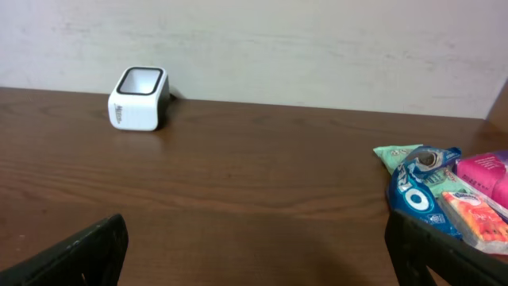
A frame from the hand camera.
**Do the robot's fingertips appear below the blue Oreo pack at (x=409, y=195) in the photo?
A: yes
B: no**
A: yes

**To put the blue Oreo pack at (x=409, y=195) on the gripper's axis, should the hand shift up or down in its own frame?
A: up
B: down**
B: down

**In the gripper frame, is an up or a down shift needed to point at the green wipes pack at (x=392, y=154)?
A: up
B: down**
B: down

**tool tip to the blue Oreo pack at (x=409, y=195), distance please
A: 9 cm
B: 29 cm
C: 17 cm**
B: 29 cm

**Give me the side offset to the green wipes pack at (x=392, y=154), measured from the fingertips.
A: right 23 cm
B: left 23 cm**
A: right 23 cm

